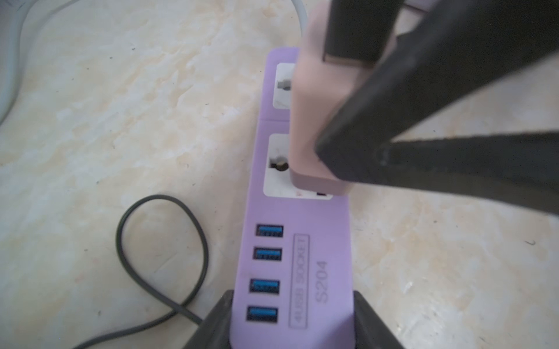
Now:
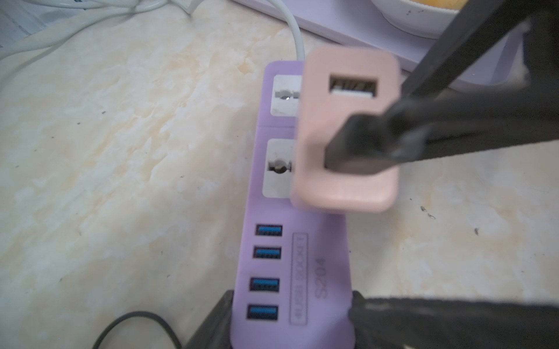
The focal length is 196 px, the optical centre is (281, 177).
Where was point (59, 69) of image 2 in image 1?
[92, 13]
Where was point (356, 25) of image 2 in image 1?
out of view
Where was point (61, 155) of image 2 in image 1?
[96, 83]
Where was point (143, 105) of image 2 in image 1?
[171, 43]
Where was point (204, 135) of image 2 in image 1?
[228, 70]
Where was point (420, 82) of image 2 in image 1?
moved
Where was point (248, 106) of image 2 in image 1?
[272, 45]
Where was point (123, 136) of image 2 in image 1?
[152, 69]
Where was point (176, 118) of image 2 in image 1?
[202, 55]
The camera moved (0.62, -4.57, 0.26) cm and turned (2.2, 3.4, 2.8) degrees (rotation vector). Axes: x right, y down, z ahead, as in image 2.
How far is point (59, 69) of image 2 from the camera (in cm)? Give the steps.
Same point in image 1: (92, 13)
Lens distortion: small, but non-square pixels can throw off triangulation
Estimated depth ≈ 21.0 cm
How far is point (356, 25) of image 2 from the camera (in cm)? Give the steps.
Same point in image 1: out of view, so can't triangulate
Estimated depth ≈ 23.4 cm
